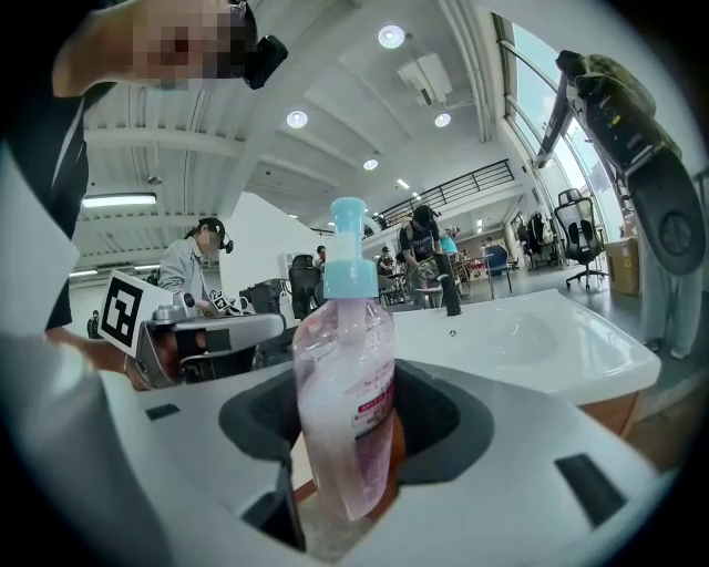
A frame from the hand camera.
Please tell me the depth of the point at <447, 275> as seen from the camera. I need it in metres.

I'd say 0.4 m.

From this vantage point, how far off is the point at <378, 143>? I need it in metres.

Maybe 5.0 m.

I need the actual distance from the point at <447, 275> to the point at <234, 336>, not the on-screen one. I need it in metres.

Roughly 0.5 m.

